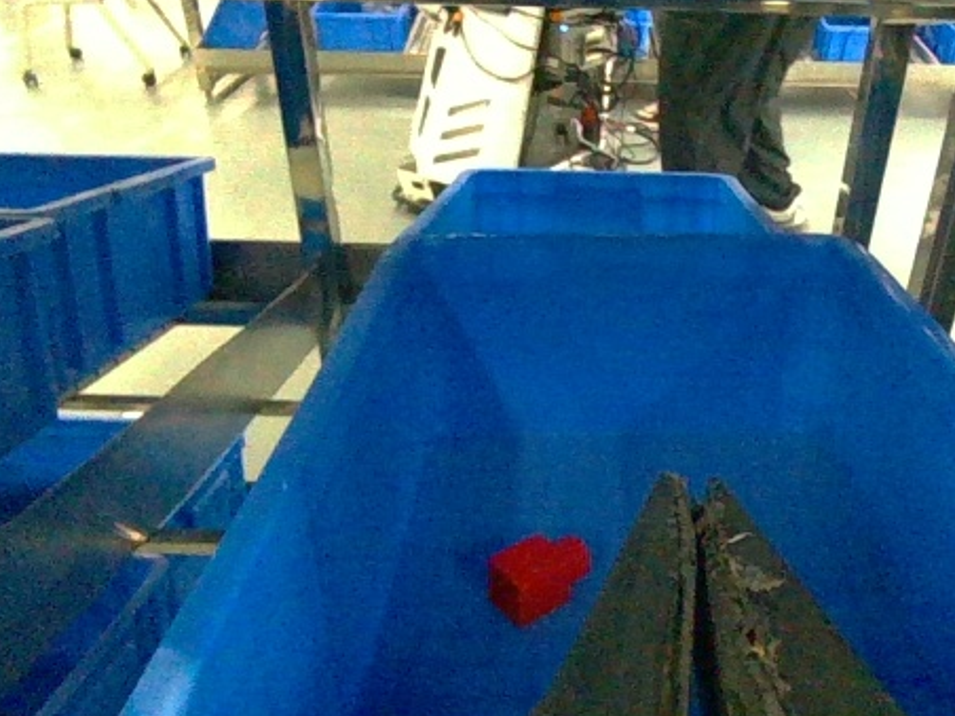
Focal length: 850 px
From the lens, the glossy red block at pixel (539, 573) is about 48.0 centimeters away.
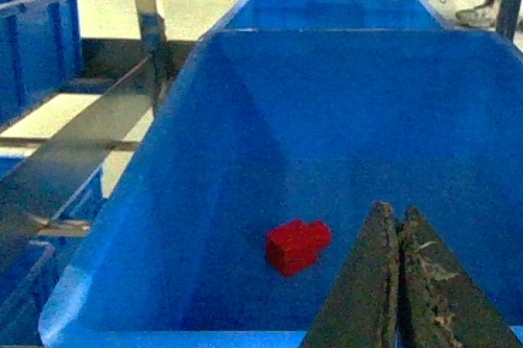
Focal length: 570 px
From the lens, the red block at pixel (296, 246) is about 49.8 centimeters away.
